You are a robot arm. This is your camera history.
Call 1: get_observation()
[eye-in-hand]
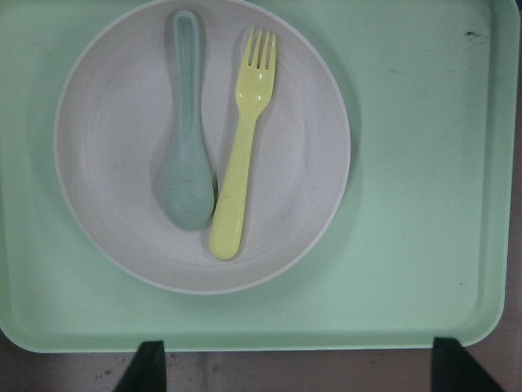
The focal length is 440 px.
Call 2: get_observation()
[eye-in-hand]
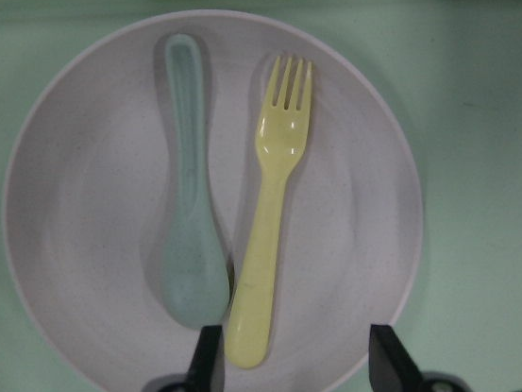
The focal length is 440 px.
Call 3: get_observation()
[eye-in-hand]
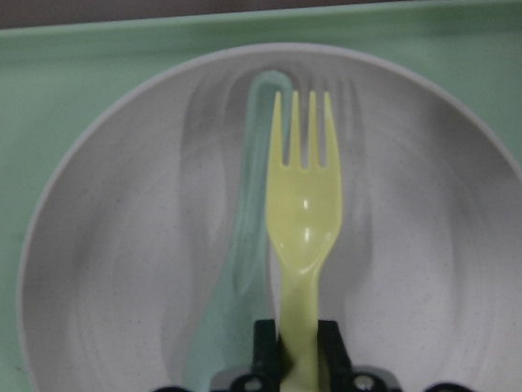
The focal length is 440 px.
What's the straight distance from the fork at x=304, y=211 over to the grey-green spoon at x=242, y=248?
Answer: roughly 35 millimetres
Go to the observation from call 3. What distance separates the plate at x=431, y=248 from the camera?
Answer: roughly 181 millimetres
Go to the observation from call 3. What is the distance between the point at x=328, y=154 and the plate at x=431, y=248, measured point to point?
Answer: roughly 62 millimetres
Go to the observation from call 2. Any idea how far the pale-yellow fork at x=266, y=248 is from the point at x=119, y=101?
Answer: roughly 103 millimetres
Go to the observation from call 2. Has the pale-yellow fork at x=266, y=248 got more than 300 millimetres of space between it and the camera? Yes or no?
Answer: no
